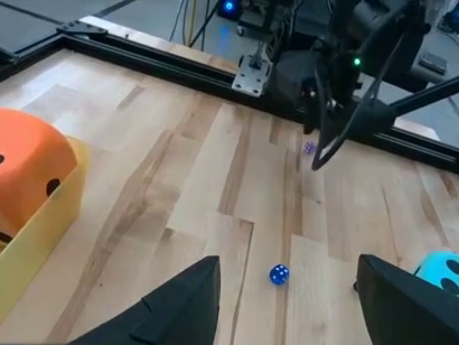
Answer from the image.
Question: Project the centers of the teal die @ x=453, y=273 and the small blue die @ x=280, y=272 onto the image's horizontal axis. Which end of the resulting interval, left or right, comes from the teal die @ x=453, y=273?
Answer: Right

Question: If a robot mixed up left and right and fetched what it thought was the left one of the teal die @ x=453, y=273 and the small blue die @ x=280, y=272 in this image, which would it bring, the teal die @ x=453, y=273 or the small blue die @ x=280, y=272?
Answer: The teal die

